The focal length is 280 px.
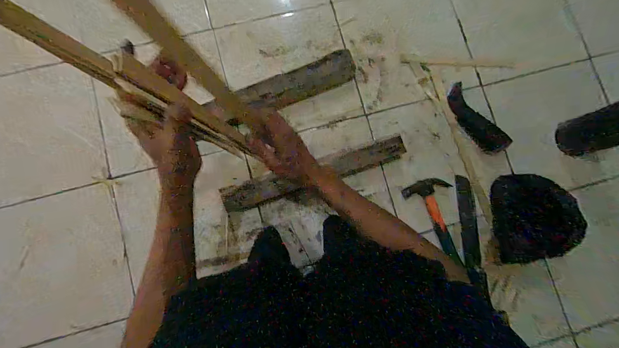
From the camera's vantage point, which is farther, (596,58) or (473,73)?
(473,73)

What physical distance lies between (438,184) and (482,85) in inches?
10.75

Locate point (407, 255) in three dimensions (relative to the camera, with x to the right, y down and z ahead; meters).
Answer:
(0.200, 0.167, 0.565)

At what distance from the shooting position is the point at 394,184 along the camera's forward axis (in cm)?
63.3

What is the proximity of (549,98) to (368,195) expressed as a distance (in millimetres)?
413

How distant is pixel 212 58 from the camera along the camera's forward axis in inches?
25.31

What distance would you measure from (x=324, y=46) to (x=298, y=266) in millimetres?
520

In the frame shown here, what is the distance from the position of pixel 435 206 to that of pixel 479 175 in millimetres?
132

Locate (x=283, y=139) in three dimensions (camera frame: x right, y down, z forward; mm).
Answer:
(-60, -79, 630)

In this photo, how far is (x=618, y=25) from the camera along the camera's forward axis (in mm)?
414

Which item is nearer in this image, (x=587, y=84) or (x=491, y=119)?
(x=587, y=84)

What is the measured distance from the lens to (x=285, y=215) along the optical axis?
0.627 metres

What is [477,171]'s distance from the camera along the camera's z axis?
2.094 feet

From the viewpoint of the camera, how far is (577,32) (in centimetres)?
48.9

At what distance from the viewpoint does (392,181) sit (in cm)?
63.3

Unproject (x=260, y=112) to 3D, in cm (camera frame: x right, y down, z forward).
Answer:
(-11.0, -13.7, 61.7)

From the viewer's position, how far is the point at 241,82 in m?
0.637

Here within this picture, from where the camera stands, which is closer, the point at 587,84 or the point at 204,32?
the point at 587,84

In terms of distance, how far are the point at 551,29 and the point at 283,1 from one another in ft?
1.902

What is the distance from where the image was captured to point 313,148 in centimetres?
63.6

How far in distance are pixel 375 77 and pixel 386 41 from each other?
3.79 inches
